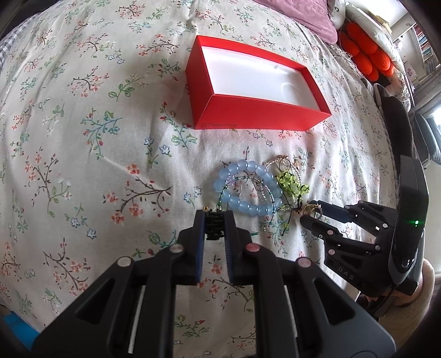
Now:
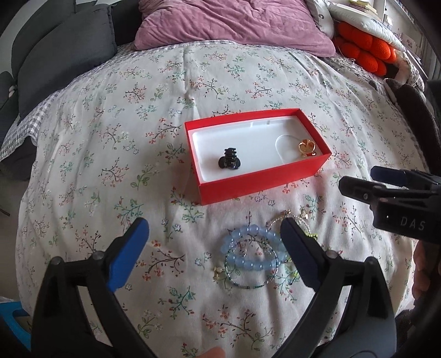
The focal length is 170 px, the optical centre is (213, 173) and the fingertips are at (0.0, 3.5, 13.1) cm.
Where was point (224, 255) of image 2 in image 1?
[219, 192]
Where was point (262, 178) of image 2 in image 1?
[266, 112]
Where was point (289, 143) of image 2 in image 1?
[292, 92]
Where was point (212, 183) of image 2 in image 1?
[224, 97]
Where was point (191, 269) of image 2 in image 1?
[178, 206]
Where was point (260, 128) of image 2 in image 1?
[268, 69]
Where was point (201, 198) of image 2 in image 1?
[201, 117]
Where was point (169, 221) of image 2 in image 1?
[155, 140]
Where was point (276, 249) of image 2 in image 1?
[272, 193]
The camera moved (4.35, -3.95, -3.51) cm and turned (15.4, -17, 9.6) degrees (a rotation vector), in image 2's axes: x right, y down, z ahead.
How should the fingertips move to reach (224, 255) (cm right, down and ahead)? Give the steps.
Match in image 1: (219, 192)
Lens distortion: small
Corrected for the turn = (219, 192) rotated by (-15.4, 17, -9.6) degrees = (282, 238)
Parallax in x = 282 - 224 = 58 px
Pixels from centre = 282 - 213 = 69 px
Depth = (focal length × move right - pixels from centre × move ahead) / parallax = (170 × 4.35 - 69 × (-3.51)) / 58 = (739.5 - (-242.19)) / 58 = 981.69 / 58 = 16.9 cm
Right of the camera ≈ 1.3 cm
Down from the camera ≈ 9.0 cm
From the fingertips = (right, down, depth) - fingertips = (1.3, 9.0, 16.9) - (0.0, 3.5, 13.1) = (1.3, 5.5, 3.8) cm
If I closed now, would that point be between the fingertips? no
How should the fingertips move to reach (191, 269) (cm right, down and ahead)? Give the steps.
Match in image 1: (178, 206)
Lens distortion: large, but it mostly cancels out here
Corrected for the turn = (178, 206) rotated by (-15.4, 17, -9.6) degrees = (239, 258)
Parallax in x = 239 - 191 = 48 px
Pixels from centre = 239 - 213 = 26 px
Depth = (focal length × move right - pixels from centre × move ahead) / parallax = (170 × 4.35 - 26 × (-3.51)) / 48 = (739.5 - (-91.26)) / 48 = 830.76 / 48 = 17.3 cm
Right of the camera ≈ -2.6 cm
Down from the camera ≈ 11.1 cm
From the fingertips = (right, down, depth) - fingertips = (-2.6, 11.1, 17.3) - (0.0, 3.5, 13.1) = (-2.6, 7.6, 4.2) cm
If I closed now, would that point be between the fingertips? no
